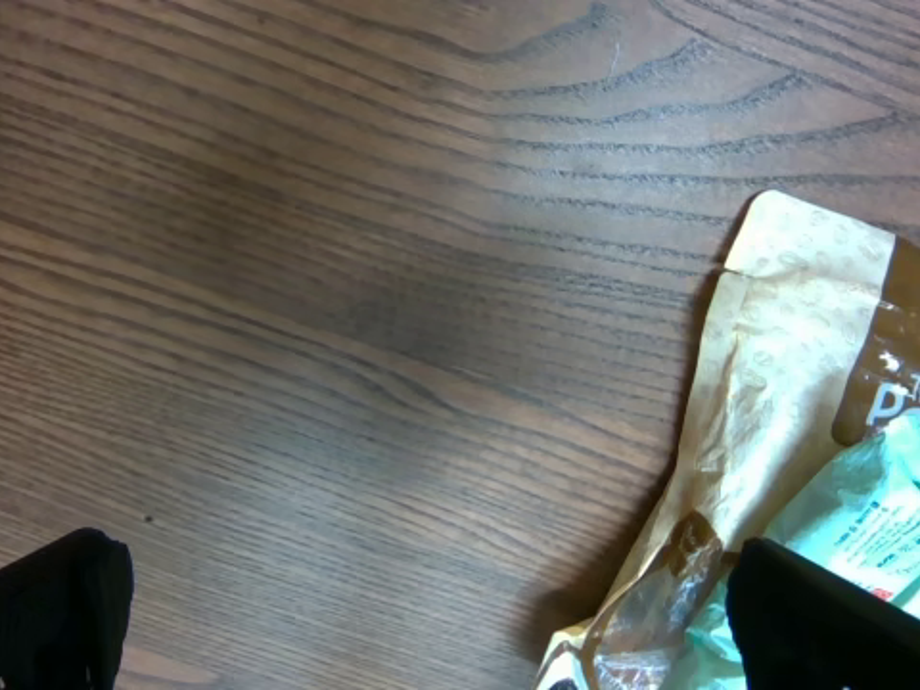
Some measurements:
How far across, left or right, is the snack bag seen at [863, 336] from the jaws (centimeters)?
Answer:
It's 13.6 cm right.
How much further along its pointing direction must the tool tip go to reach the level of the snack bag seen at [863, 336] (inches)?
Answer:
Looks like 3.9 in.
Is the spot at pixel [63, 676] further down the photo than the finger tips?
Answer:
Yes.
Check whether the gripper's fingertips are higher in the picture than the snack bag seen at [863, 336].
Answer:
No.
